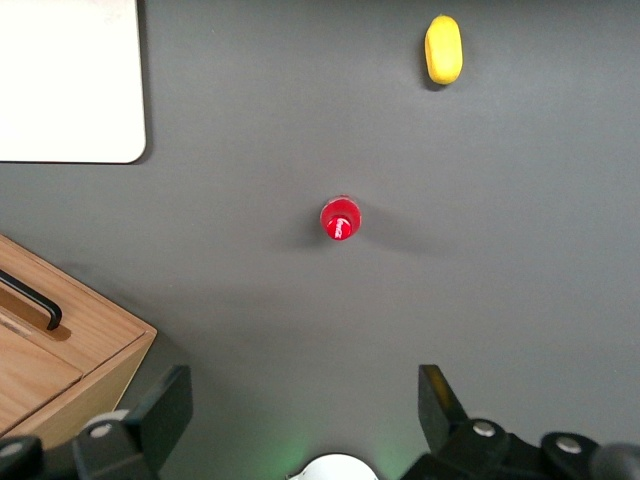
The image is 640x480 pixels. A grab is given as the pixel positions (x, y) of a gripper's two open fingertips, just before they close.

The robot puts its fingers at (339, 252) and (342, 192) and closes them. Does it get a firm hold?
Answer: Yes

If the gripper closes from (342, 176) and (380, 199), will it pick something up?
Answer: No

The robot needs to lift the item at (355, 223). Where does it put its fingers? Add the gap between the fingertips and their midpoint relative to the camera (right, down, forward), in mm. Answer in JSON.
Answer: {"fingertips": [[319, 237], [359, 202]], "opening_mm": 71, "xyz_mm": [20, -28, 517]}

